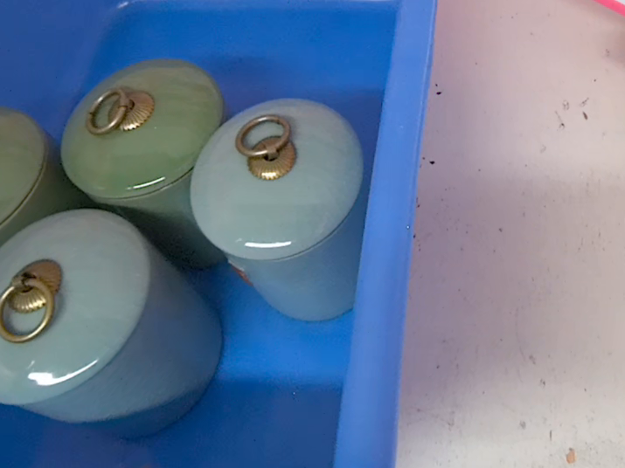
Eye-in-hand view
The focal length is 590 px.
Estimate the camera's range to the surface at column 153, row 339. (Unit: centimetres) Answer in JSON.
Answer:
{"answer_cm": 29.2}
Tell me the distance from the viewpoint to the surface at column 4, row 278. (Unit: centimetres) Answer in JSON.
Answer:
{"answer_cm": 28.6}
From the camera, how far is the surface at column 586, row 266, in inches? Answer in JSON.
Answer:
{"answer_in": 12.2}
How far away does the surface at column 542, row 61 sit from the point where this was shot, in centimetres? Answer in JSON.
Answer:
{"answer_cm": 37.8}
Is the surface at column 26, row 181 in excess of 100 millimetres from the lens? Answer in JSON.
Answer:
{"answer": true}
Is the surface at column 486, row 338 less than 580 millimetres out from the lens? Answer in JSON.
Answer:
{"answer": true}
